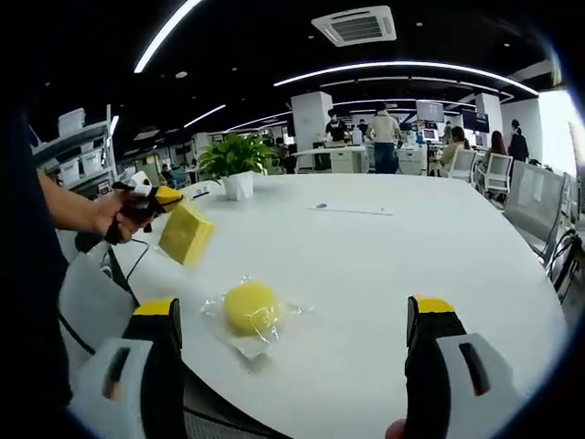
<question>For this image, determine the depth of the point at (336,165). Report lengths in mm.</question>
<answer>roughly 3242 mm</answer>
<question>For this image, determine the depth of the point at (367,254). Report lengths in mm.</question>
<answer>roughly 371 mm</answer>
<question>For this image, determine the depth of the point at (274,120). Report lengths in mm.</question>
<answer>roughly 5800 mm</answer>
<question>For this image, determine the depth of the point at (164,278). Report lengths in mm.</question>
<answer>roughly 372 mm</answer>
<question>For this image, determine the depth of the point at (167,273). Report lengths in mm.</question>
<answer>roughly 388 mm</answer>
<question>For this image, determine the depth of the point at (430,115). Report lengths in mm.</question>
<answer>roughly 2226 mm</answer>
